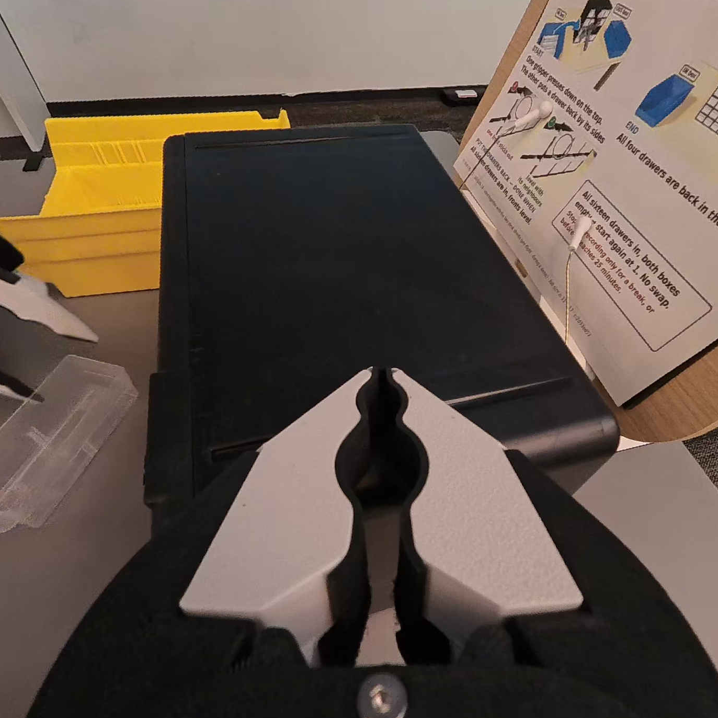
Which is further into the scene, the spot at (390, 65) or the spot at (278, 630)?
The spot at (390, 65)

Taking depth into account, what's the distance between the spot at (390, 65) and the tilted instruction board at (674, 123) in millimeters? A rough figure will do. Spell it out.
Two thousand nine hundred seventy-seven millimetres

Give the depth of the tilted instruction board at (674, 123) relative to the camera. Report lengths in millimeters. A rough figure will do. Spell it out.
Two hundred thirty-four millimetres

As seen in the photo, which lies farther from the camera: the spot at (40, 193) or the spot at (500, 644)?
The spot at (40, 193)

